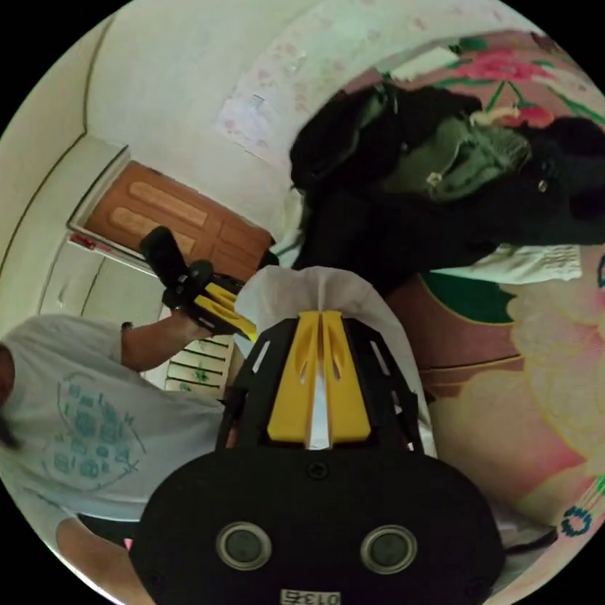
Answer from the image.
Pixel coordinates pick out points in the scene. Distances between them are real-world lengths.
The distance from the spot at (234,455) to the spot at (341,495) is 3.1 cm.
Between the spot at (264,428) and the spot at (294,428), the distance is 1.0 cm.
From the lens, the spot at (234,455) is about 4.6 cm away.
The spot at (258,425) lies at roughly 6.0 cm from the camera.
